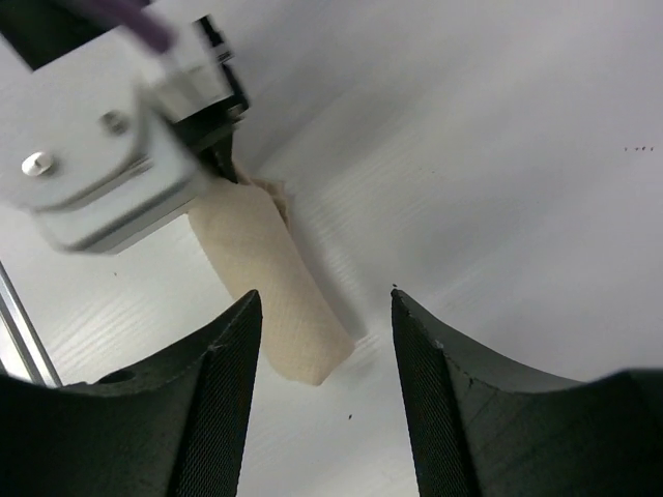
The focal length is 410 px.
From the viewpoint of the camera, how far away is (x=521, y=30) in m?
0.232

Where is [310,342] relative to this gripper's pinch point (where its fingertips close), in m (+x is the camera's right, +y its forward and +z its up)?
(-0.010, 0.097, -0.035)

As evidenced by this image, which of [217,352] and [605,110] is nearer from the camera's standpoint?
[217,352]

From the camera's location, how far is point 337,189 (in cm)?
26.2

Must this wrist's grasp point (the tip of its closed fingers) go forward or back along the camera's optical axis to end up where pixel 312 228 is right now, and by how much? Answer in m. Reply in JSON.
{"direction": "forward", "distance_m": 0.118}

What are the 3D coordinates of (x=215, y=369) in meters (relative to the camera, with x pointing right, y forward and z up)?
(-0.026, 0.092, -0.027)

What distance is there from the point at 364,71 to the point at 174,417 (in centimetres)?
24.2

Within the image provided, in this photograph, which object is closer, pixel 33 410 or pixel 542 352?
pixel 33 410

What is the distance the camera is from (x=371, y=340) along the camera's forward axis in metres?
0.256

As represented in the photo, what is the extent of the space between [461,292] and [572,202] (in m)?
0.079

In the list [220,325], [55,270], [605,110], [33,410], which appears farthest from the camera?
[55,270]

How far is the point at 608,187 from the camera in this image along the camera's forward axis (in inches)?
8.69

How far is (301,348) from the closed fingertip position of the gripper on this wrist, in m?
0.106

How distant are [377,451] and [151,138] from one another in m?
0.230

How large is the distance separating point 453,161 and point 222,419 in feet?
0.657

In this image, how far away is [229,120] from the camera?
16.7cm

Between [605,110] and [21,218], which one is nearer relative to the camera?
[605,110]

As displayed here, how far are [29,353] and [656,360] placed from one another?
440 mm

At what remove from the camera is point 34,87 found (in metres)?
0.099

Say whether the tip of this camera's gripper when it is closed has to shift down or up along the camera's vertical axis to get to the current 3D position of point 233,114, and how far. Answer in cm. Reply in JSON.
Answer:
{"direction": "up", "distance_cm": 7.6}

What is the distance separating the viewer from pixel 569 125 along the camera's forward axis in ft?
0.741

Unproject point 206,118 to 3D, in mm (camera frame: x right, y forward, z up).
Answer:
(-50, 163, 53)

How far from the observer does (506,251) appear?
0.771 feet

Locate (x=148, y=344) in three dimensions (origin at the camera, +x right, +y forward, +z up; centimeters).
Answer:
(-13.5, 30.0, -7.1)

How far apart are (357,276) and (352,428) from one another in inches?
3.83

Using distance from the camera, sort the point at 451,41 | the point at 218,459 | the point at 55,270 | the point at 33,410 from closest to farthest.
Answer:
the point at 33,410, the point at 218,459, the point at 451,41, the point at 55,270

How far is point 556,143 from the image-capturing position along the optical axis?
8.96 inches
